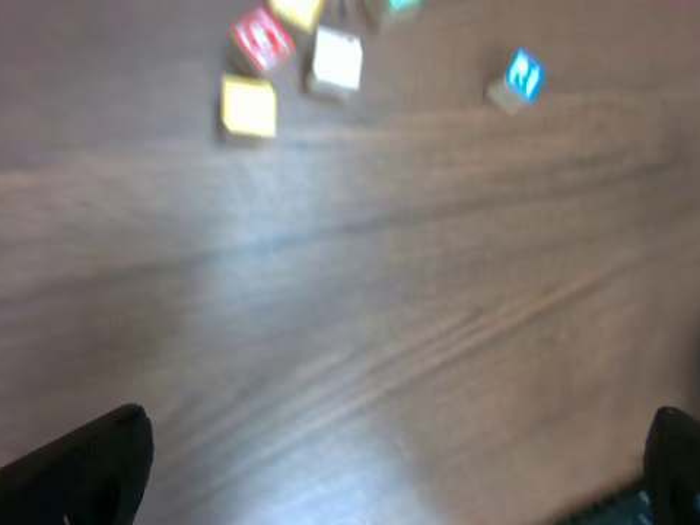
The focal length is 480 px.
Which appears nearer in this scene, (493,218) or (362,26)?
(362,26)

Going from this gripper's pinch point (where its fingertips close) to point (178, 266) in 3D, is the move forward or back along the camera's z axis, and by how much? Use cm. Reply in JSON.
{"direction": "forward", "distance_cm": 22.3}

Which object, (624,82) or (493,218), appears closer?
(493,218)

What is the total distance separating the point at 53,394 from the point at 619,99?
51.0cm

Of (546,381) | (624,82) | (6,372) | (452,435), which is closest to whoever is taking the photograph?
(6,372)

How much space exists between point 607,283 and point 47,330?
17.38 inches

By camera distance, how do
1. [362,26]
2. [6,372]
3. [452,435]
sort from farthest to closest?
[452,435], [362,26], [6,372]

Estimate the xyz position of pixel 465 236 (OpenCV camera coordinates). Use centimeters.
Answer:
(9.5, -2.1, 38.1)

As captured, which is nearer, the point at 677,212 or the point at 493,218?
the point at 493,218

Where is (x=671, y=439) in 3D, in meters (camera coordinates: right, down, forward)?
(0.058, 0.032, 0.080)

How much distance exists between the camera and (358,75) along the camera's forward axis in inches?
12.68

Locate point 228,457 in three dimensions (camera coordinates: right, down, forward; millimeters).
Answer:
(-81, 132, 327)

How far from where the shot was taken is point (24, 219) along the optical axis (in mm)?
293

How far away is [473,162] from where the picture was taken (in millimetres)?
382

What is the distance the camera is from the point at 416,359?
0.368 metres

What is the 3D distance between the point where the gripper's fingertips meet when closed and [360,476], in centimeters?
28.9

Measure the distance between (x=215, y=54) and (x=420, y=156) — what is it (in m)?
0.162

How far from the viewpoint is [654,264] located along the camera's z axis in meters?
0.443

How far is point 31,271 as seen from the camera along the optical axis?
0.294 meters

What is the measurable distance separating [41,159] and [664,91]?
0.531 meters

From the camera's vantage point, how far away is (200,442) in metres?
0.322

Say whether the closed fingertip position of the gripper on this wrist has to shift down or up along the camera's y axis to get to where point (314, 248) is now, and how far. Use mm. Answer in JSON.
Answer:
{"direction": "up", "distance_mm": 44}

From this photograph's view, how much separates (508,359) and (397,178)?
179 mm

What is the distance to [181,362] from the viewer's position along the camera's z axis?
318 mm

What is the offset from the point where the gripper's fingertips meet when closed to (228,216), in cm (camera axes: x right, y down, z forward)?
(-8.8, -6.5, 23.2)

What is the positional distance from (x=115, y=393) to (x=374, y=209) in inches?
8.27

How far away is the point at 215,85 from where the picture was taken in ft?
1.062
